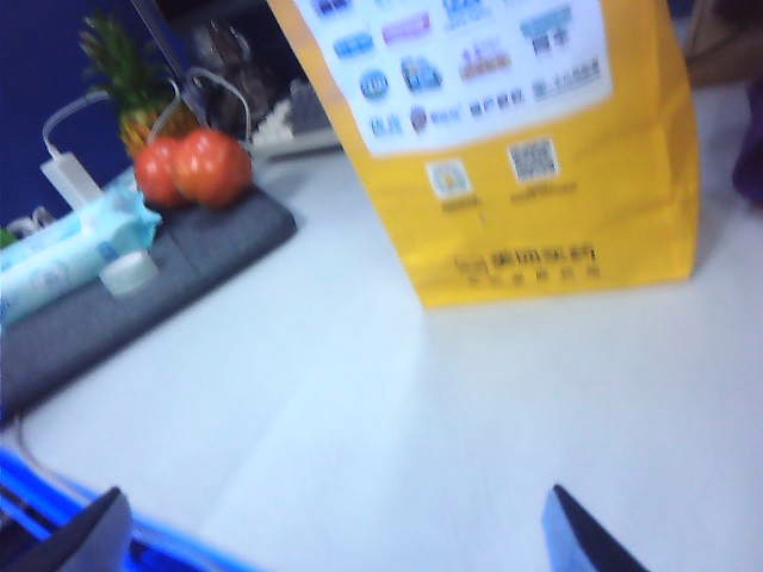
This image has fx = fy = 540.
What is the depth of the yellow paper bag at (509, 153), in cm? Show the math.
True size ≈ 16.9 cm
Endpoints: (347, 153), (698, 153)
Size in pixels = 698 - 347 = 351 px
Depth = focal length · true size / size in pixels = 540 · 16.9 / 351 = 26.0 cm
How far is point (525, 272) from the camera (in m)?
0.302
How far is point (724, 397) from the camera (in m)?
0.230
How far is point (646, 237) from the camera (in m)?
0.271
